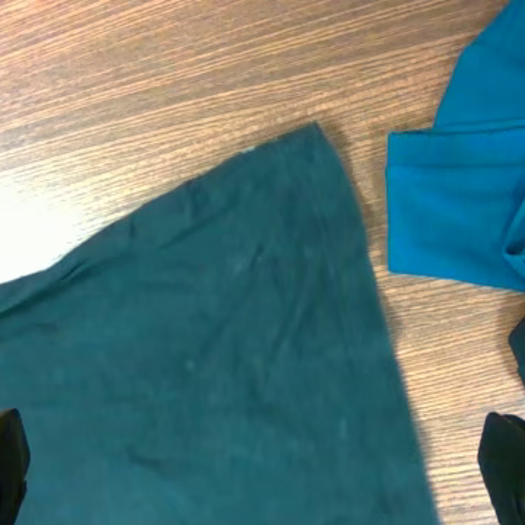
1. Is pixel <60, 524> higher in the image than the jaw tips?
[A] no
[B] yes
A
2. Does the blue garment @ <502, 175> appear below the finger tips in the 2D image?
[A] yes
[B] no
B
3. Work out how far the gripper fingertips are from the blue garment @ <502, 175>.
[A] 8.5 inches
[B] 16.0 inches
A
